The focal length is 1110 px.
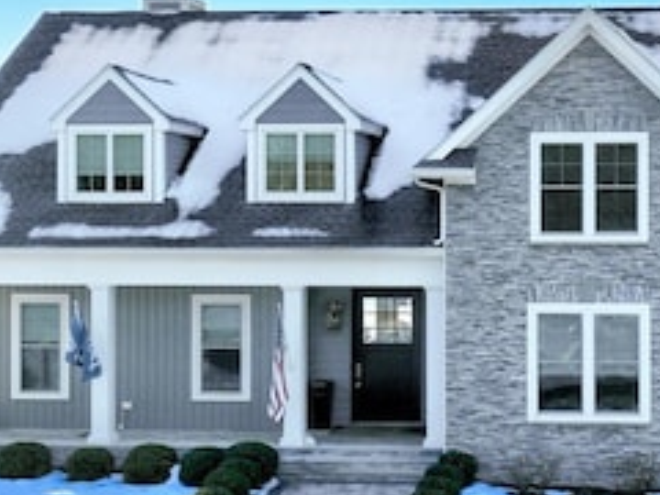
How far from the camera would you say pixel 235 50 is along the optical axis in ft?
76.2

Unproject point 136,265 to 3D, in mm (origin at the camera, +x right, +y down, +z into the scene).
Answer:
(-3238, 289, 19979)

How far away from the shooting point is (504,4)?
24450 mm

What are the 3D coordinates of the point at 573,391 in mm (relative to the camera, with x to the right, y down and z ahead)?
(3960, 2367, 17865)

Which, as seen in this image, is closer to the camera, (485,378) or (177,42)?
(485,378)

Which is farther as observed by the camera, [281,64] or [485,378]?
[281,64]

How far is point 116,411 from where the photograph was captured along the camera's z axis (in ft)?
68.8

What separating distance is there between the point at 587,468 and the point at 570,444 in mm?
476

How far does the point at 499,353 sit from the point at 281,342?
3.65 metres

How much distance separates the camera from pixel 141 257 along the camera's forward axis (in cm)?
1992

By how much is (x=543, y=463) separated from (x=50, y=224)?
31.3 feet

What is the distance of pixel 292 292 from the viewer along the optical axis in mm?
19273

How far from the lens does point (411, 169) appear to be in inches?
771

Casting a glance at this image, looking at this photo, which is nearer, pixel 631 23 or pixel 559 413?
pixel 559 413

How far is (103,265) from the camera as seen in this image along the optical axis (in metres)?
20.1

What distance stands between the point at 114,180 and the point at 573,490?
9.77 meters

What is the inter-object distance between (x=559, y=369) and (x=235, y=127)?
784 centimetres

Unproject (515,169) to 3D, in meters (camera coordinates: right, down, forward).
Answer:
(3.05, -1.29, 18.10)

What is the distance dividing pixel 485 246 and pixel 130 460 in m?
6.68

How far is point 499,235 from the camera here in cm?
1811

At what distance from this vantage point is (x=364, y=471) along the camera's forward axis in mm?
18547
